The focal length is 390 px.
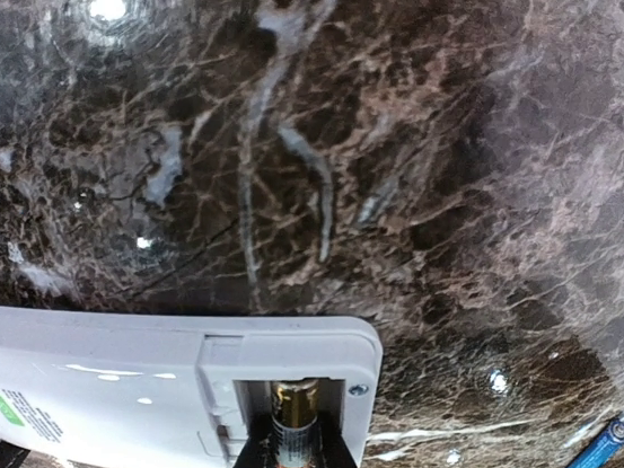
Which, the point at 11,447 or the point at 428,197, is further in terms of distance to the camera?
the point at 11,447

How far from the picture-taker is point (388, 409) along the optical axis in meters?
0.096

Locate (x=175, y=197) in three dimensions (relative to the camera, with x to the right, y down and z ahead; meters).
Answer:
(-0.024, -0.006, 0.065)

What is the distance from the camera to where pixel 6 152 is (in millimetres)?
60

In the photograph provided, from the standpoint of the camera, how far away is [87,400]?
0.070 meters

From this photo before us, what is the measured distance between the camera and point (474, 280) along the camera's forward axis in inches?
2.86

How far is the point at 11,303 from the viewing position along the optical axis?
82 millimetres

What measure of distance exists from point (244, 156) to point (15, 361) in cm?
6.9

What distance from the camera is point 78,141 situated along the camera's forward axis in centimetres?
5.9

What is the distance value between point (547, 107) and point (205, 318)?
7.5 cm

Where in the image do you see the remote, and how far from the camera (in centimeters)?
(111,397), 6.9 centimeters

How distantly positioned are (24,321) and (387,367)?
87mm

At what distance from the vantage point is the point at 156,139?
0.059 m

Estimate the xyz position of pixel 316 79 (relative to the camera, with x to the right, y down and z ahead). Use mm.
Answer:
(1, -23, 54)

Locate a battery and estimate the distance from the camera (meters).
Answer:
[291,412], 0.076 meters

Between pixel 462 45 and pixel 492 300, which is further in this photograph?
pixel 492 300

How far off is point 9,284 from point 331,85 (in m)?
0.092

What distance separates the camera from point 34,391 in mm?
70
